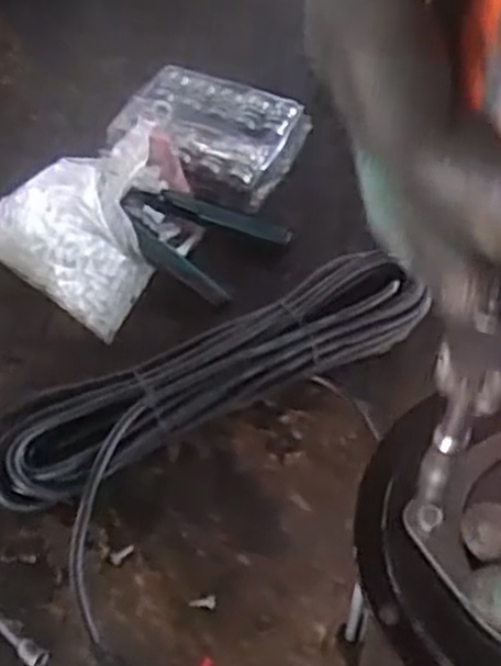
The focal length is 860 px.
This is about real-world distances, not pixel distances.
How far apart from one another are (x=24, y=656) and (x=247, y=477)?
0.195 metres

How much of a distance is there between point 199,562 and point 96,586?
7.0cm

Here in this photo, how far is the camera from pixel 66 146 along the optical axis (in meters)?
0.848

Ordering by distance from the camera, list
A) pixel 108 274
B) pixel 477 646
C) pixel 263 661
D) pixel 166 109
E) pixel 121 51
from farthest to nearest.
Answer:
pixel 121 51, pixel 166 109, pixel 108 274, pixel 263 661, pixel 477 646

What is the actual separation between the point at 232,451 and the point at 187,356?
80 millimetres

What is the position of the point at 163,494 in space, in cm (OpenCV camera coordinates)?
(-6.3, 11.4, 61.5)

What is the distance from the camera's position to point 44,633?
0.555 metres

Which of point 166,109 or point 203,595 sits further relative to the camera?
point 166,109

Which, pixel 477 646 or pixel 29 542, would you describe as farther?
pixel 29 542

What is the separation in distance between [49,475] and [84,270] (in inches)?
7.61

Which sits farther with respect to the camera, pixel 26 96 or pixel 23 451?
pixel 26 96

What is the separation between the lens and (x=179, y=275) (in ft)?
2.329

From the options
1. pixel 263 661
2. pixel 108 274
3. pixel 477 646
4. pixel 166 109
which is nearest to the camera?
pixel 477 646

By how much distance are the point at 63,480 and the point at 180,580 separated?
10.2cm

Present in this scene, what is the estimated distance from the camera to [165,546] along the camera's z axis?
58.1 cm

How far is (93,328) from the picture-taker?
27.70 inches

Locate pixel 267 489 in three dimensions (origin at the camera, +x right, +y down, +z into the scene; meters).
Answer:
(0.011, 0.111, 0.621)

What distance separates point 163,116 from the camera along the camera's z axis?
843 millimetres

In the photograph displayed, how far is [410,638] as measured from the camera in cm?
30.0

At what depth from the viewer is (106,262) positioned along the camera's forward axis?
707 millimetres

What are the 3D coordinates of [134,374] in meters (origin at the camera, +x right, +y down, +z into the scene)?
(-0.085, 0.030, 0.624)

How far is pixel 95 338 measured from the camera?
0.702 m

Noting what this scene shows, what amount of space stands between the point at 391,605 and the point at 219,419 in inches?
14.01
